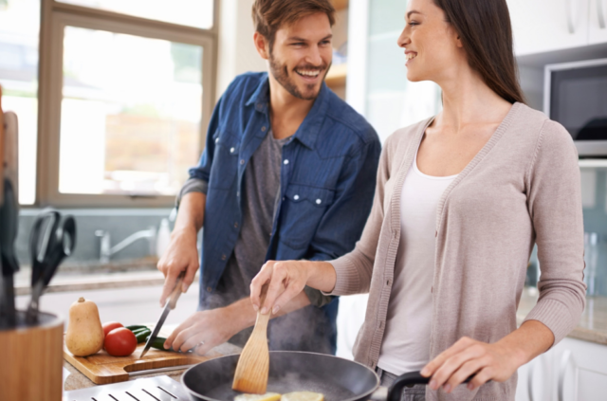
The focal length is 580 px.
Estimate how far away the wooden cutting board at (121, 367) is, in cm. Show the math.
Endpoints: (65, 360), (218, 354)
Physical span ≈ 31.2 cm
Apparent span = sqrt((218 - 65)^2 + (360 - 354)^2) = 153 px
Distance from the camera = focal length * physical span / apparent span = 580 * 31.2 / 153 = 118.3 cm
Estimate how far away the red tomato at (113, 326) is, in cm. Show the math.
Endpoints: (104, 335), (122, 324)
Physical span ≈ 4.9 cm
Apparent span = sqrt((122 - 104)^2 + (335 - 324)^2) = 21 px
Distance from the camera = focal length * physical span / apparent span = 580 * 4.9 / 21 = 135.3 cm
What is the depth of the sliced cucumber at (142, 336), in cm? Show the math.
Endpoints: (135, 337), (151, 331)
Physical span ≈ 3.8 cm
Apparent span = sqrt((151 - 135)^2 + (337 - 331)^2) = 17 px
Distance from the camera = focal length * physical span / apparent span = 580 * 3.8 / 17 = 129.6 cm
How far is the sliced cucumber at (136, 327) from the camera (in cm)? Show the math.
Endpoints: (127, 328), (148, 327)
Physical span ≈ 5.1 cm
Apparent span = sqrt((148 - 127)^2 + (328 - 327)^2) = 21 px
Distance from the camera = focal length * physical span / apparent span = 580 * 5.1 / 21 = 140.9 cm
